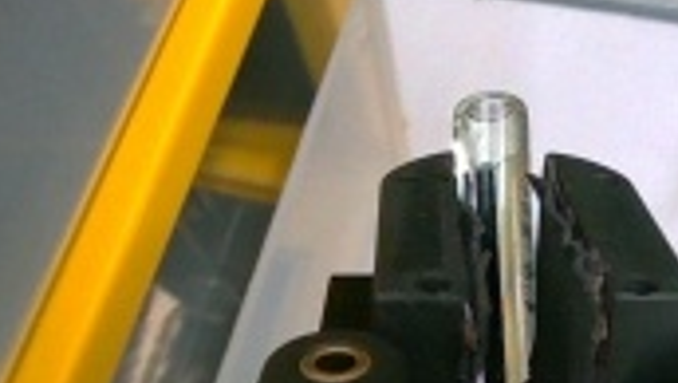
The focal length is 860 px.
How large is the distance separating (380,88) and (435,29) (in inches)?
8.89

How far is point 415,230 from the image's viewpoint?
0.085m

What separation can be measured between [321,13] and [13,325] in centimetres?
9.0

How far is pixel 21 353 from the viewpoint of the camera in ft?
0.373

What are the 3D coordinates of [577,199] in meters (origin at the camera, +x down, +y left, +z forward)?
(0.001, -0.024, 0.086)

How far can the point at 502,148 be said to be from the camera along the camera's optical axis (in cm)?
9.1

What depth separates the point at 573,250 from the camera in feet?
0.268

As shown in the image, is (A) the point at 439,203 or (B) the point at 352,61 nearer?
(A) the point at 439,203

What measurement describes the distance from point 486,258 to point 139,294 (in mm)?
58

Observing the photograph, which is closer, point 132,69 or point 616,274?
point 616,274

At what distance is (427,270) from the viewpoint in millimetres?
78

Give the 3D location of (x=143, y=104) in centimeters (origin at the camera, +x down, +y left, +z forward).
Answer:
(-1.3, 2.8, 13.0)

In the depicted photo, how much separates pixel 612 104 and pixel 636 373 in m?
0.307

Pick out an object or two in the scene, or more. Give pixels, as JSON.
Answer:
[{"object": "small clear glass tube", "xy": [490, 148]}]

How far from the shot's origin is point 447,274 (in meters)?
0.077

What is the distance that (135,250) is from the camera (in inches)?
4.84

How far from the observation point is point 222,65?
13.9 cm

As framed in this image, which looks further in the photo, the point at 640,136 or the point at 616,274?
the point at 640,136
